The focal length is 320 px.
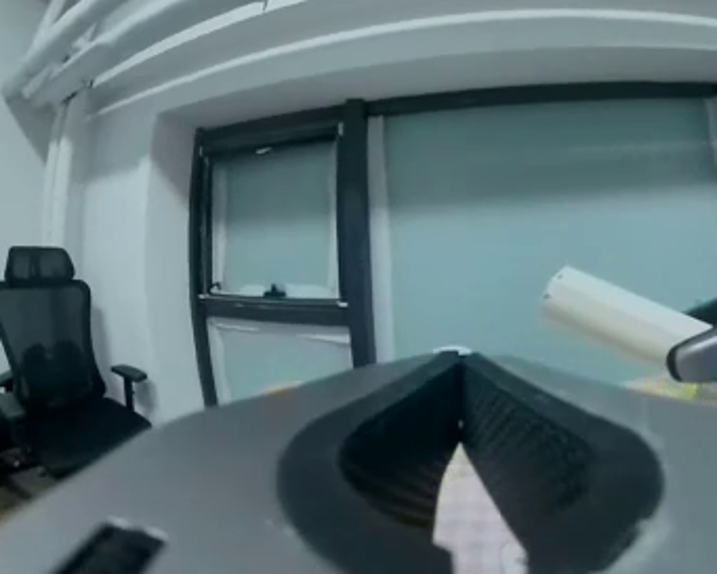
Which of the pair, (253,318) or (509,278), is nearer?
(509,278)

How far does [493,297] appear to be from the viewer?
117.8cm

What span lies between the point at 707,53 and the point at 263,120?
1.88 metres

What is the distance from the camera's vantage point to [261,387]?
1652 mm

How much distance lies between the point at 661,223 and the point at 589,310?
1.24 m

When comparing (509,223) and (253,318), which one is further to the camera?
(253,318)

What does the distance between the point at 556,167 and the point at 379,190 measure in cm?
73.6

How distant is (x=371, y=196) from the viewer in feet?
4.26

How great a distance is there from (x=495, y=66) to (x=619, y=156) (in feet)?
2.08

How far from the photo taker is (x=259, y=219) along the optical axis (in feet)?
5.09

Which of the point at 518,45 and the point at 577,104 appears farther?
the point at 577,104

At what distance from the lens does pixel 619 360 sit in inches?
39.89

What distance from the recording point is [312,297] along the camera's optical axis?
4.855 ft

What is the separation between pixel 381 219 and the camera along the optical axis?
1307 mm

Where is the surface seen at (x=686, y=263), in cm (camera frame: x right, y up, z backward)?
(126.1, 0.1, -83.1)

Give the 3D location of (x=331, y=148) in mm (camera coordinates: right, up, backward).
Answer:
(-145, 600, -1351)

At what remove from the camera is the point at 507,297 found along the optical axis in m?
1.15

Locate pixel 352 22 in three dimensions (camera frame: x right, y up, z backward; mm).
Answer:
(-87, 909, -894)

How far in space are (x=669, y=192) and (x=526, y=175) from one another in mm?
620

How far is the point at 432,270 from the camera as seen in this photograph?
1.26m

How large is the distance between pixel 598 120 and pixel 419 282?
100.7 centimetres
